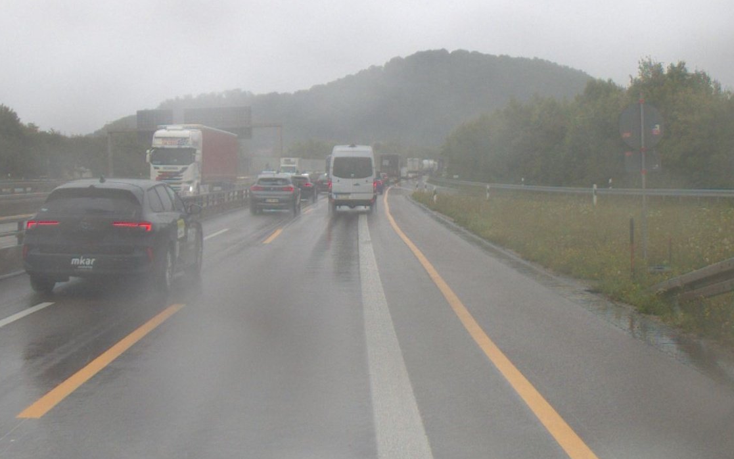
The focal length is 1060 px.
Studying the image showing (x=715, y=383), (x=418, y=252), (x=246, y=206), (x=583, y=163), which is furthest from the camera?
(x=583, y=163)

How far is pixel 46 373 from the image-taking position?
12444mm

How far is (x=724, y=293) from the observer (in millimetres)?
11152

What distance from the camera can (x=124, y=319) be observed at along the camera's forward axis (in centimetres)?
1267

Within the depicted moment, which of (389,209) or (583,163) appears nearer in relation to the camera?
(389,209)

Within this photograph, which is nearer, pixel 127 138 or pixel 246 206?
pixel 127 138

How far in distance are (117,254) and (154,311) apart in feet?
2.58

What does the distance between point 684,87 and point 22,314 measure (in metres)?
59.7

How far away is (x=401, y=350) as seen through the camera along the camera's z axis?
951 cm

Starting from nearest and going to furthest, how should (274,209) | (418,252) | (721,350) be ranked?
(721,350) → (418,252) → (274,209)

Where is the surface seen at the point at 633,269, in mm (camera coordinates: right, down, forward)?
(3717, 520, 14900)

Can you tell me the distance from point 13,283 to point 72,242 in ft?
2.78

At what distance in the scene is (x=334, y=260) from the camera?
137ft

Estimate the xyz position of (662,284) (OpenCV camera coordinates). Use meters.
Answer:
(3.97, 0.70, 14.38)

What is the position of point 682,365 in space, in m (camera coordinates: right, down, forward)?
(2.62, 1.07, 8.93)

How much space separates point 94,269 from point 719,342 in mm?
7032

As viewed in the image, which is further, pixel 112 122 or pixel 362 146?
pixel 362 146

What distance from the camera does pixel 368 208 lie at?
41055 mm

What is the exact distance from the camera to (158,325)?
11176mm

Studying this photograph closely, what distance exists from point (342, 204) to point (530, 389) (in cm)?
3387

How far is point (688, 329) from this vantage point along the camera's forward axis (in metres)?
11.4

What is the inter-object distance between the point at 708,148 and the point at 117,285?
51.6 metres

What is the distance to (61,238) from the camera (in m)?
12.6
